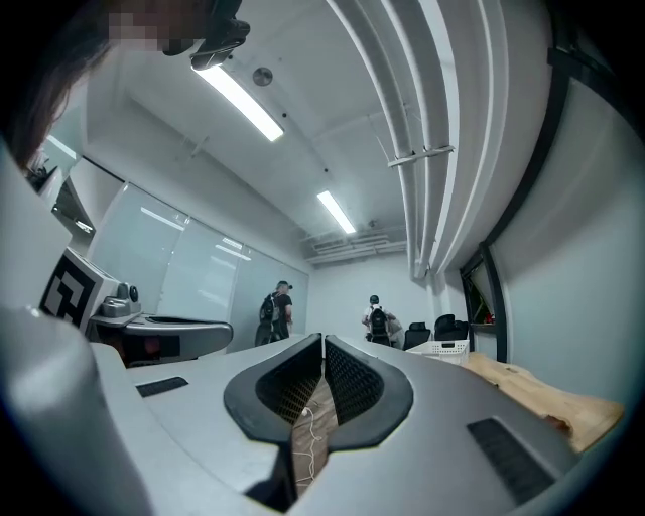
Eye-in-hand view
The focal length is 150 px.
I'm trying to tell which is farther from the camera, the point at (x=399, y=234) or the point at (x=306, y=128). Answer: point at (x=399, y=234)
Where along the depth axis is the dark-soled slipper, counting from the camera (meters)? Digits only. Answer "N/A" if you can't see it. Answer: N/A
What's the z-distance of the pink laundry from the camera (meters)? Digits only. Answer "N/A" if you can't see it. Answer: N/A
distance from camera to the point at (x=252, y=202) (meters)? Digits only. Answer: 3.00
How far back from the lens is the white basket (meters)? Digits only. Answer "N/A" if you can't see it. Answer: 0.63
